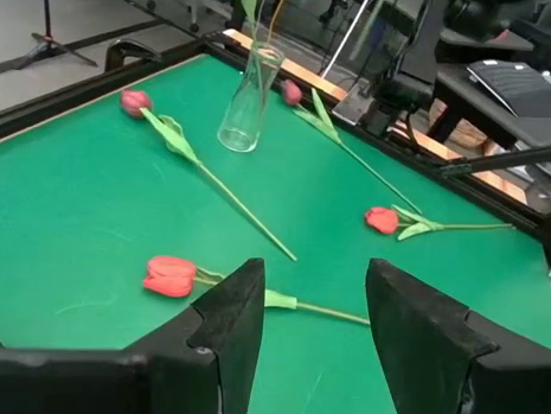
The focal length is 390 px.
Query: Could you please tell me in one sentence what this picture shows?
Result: A two-fingered black gripper reaches over a green tabletop where several tulips lie scattered near a clear glass vase.
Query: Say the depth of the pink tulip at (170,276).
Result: Somewhere near 13.9 in.
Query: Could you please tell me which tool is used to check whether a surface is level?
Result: A spirit level
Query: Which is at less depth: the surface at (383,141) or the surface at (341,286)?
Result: the surface at (341,286)
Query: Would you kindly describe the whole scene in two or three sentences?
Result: Tulips with reddish and pinkish blooms lie on a green work surface with a dark raised edge, and a clear glass vase stands towards the back with some greenery in it. Two black gripper fingers come in from the bottom of the view. Beyond the table are a grey floor, a stand's legs and various pieces of dark equipment.
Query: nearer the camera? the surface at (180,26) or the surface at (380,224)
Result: I'd say the surface at (380,224).
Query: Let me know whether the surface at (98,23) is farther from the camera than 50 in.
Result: yep
